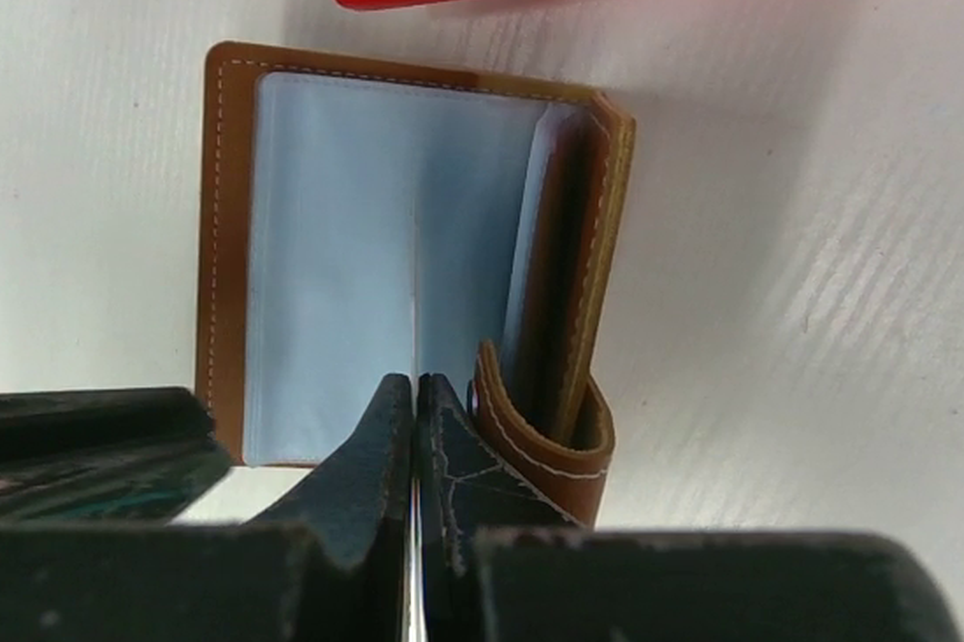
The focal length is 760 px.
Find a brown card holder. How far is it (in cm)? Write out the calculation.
Position in the image: (378, 160)
Edge pixels: (201, 256), (601, 305)
Apparent size = √((601 - 201)² + (305 - 256)²) = 403 px
Actual size ≈ 8.6 cm
Distance = focal length × actual size / apparent size = 760 × 8.6 / 403 = 16.2 cm
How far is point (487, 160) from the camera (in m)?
0.16
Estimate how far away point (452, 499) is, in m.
0.08
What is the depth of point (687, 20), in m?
0.16
